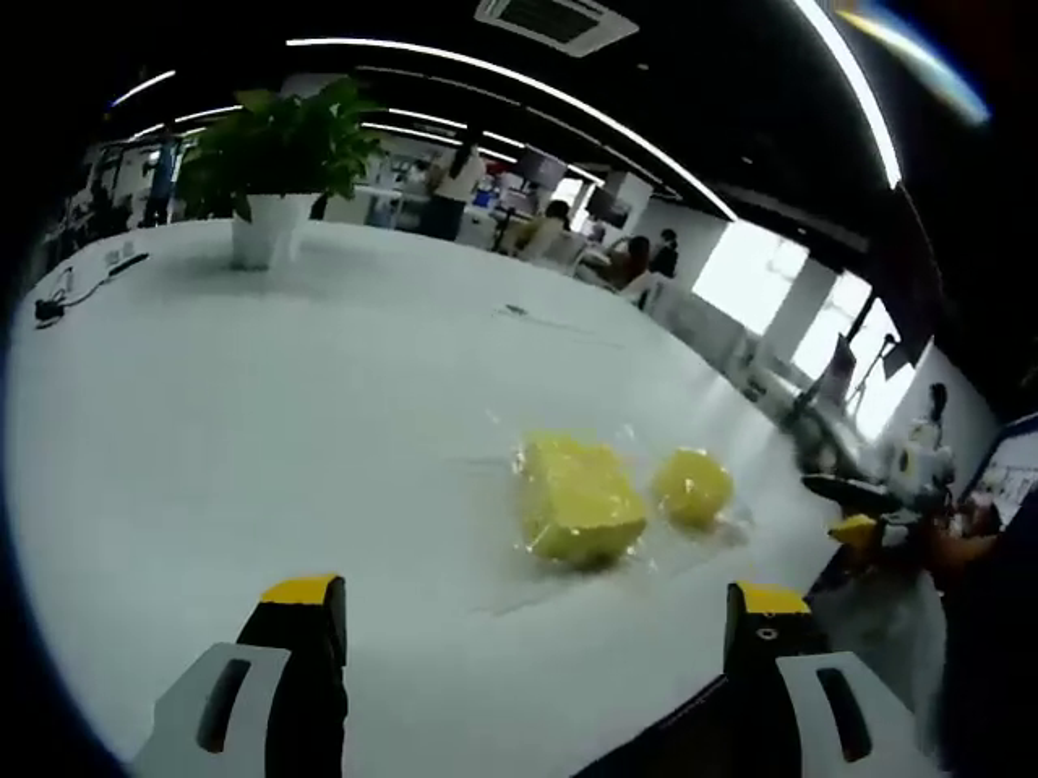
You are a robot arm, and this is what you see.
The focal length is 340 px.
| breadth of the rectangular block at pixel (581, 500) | 8.3 centimeters |
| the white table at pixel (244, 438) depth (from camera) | 17.3 centimeters |
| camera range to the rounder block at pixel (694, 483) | 28.1 centimeters |
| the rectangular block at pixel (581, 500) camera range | 20.8 centimeters |
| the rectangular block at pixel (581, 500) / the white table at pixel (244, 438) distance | 23.5 centimeters |
